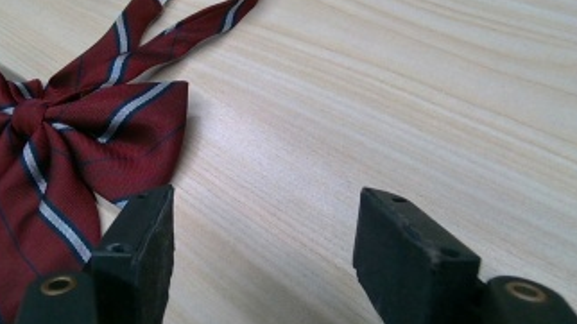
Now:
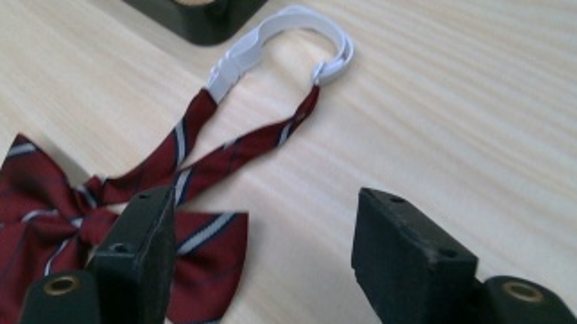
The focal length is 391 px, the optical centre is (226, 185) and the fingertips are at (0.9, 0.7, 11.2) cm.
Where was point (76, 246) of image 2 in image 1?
[9, 136]
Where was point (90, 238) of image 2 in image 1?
[22, 126]
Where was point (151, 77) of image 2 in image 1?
out of view
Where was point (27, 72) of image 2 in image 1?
out of view
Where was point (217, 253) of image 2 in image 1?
[154, 118]
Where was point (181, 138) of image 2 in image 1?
[122, 32]
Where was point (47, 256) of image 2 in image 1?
out of view
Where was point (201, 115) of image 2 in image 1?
[144, 12]
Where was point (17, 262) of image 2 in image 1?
out of view
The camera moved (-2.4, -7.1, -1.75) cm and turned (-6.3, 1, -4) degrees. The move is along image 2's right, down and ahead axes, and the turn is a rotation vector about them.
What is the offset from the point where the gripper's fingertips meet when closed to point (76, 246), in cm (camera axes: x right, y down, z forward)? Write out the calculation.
Same point in image 1: (9, 136)
Lens distortion: small
With the camera's turn undone = (9, 136) rotated by (6.3, -1, 4) degrees = (1, 75)
Parallax in y = 75 - 246 = -171 px
Pixels from centre = 75 - 185 = -110 px
Depth = (focal length * move down - pixels from centre * move ahead) / parallax = (391 * (-7.1) - (-110) * (-1.75)) / (-171) = (-2776.1 - 192.5) / (-171) = -2968.6 / (-171) = 17.4 cm
Right of the camera = (x - centre x) * depth / focal length = (76 - 226) * 17.4 / 391 = -6.7 cm
Down from the camera = (y - centre y) * depth / focal length = (246 - 185) * 17.4 / 391 = 2.7 cm
Offset = (right, down, depth) - fingertips = (-6.7, 2.7, 17.4) - (0.9, 0.7, 11.2) = (-7.6, 2.0, 6.2) cm
If I closed now, would that point be between the fingertips? no
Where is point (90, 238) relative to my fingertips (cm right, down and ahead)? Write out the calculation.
Same point in image 1: (22, 126)
Lens distortion: small
With the camera's turn undone = (22, 126) rotated by (6.3, -1, 4) degrees = (14, 65)
Parallax in y = 65 - 238 = -173 px
Pixels from centre = 65 - 185 = -120 px
Depth = (focal length * move down - pixels from centre * move ahead) / parallax = (391 * (-7.1) - (-120) * (-1.75)) / (-173) = (-2776.1 - 210) / (-173) = -2986.1 / (-173) = 17.3 cm
Right of the camera = (x - centre x) * depth / focal length = (90 - 226) * 17.3 / 391 = -6.0 cm
Down from the camera = (y - centre y) * depth / focal length = (238 - 185) * 17.3 / 391 = 2.3 cm
Offset = (right, down, depth) - fingertips = (-6.0, 2.3, 17.3) - (0.9, 0.7, 11.2) = (-6.9, 1.6, 6.1) cm
If I closed now, would that point be between the fingertips? no
